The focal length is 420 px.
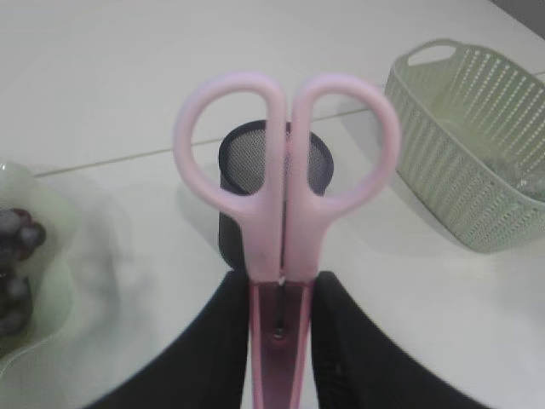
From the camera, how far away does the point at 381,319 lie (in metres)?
0.341

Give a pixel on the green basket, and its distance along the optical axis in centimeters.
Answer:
(478, 137), 50.4 centimeters

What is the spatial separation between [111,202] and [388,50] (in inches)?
17.86

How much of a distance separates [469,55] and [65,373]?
491mm

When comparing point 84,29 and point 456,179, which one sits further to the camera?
point 84,29

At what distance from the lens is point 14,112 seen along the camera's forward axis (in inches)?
17.41

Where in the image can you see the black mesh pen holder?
(231,239)

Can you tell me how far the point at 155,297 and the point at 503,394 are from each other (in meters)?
0.272

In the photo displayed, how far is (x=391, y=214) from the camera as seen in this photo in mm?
416

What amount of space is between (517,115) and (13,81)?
55.8cm

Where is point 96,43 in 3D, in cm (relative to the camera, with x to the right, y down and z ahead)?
(-22.5, -18.7, 54.0)

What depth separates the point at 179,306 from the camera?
0.327m

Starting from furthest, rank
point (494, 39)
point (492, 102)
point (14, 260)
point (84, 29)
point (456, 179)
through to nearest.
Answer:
point (494, 39)
point (84, 29)
point (492, 102)
point (456, 179)
point (14, 260)

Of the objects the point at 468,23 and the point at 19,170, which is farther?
the point at 468,23

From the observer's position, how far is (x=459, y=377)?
318 millimetres

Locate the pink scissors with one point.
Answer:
[285,192]

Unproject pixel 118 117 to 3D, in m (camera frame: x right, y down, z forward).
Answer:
(-0.168, -0.080, 0.458)

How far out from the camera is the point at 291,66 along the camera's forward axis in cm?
56.5

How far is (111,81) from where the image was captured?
495mm

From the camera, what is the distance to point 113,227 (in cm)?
36.6
